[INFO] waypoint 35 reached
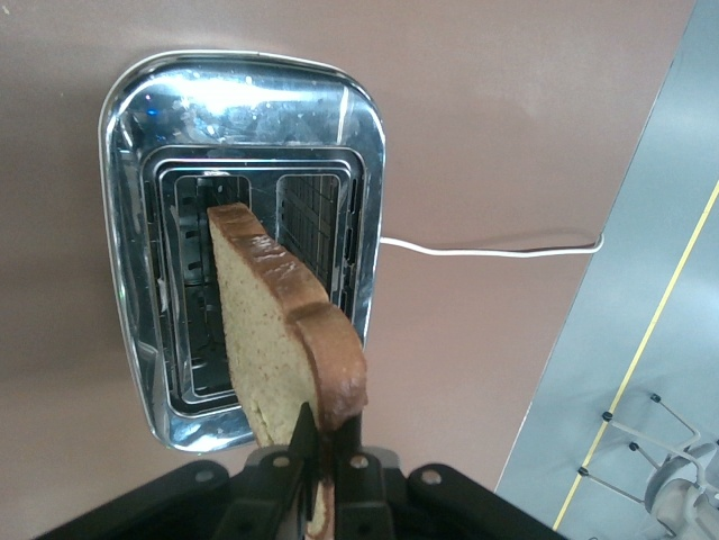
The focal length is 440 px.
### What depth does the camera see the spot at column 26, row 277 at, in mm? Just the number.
365

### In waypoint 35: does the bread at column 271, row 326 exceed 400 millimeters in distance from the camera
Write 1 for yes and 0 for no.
0

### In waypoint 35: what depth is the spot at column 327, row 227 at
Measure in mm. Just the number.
284

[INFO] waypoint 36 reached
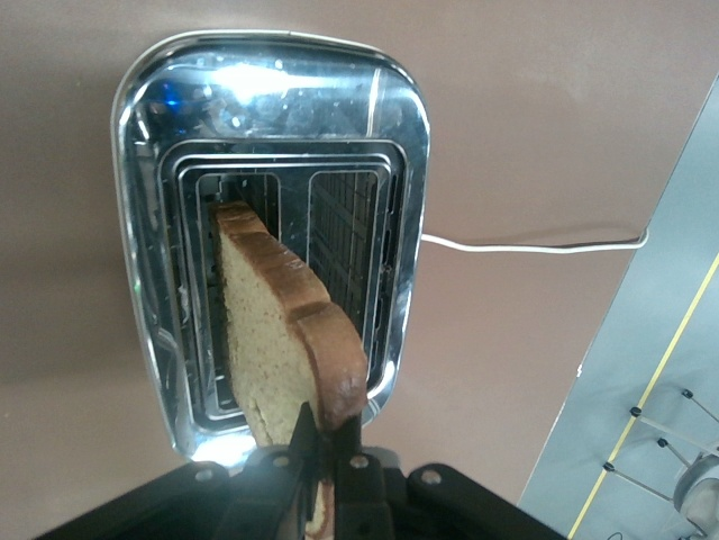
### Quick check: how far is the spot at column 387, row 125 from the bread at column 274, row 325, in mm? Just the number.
115

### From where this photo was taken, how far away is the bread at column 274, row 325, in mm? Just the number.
163

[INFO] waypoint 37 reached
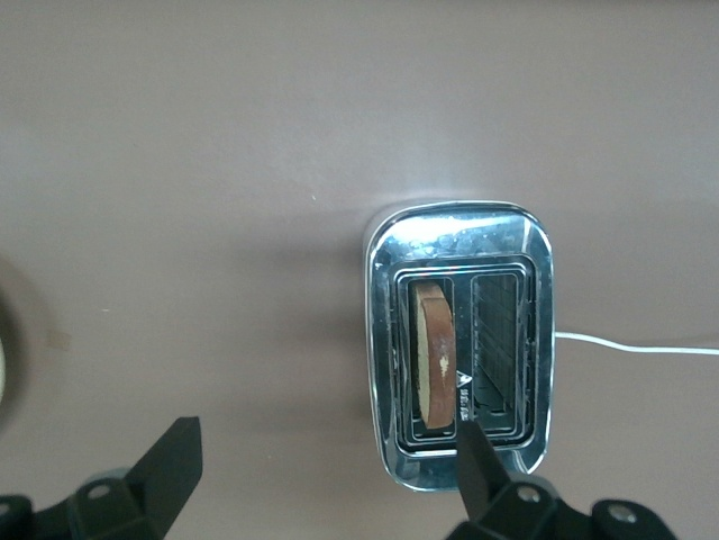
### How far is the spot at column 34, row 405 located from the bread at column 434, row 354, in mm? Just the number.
542

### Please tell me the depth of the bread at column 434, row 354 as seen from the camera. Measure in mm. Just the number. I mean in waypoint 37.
307

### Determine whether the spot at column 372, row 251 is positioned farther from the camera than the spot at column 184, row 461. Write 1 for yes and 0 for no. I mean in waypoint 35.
0

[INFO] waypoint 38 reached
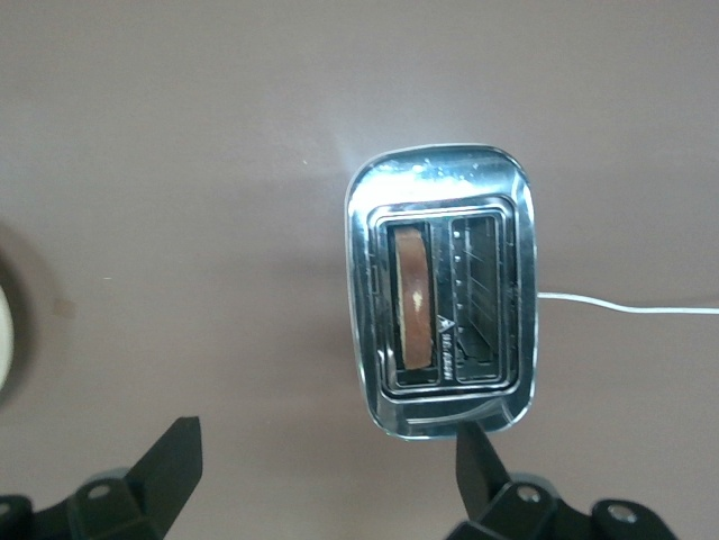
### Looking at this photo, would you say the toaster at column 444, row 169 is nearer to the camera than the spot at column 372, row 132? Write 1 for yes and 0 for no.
1

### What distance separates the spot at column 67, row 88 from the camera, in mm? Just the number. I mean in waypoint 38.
516

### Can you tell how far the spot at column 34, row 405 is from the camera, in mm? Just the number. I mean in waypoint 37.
551

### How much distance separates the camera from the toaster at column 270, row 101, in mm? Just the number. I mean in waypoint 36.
190

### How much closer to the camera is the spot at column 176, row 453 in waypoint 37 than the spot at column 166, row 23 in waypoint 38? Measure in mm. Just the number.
372

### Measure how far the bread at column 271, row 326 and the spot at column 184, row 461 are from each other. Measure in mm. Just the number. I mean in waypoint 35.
446

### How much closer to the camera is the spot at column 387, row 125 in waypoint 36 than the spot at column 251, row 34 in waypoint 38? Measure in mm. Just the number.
287

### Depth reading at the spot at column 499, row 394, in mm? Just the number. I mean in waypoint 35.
753

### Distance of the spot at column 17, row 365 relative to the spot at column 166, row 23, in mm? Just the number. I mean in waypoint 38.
479

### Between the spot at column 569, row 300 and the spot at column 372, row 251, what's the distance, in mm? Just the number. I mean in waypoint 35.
558

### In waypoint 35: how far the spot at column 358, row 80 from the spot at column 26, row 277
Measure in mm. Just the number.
345

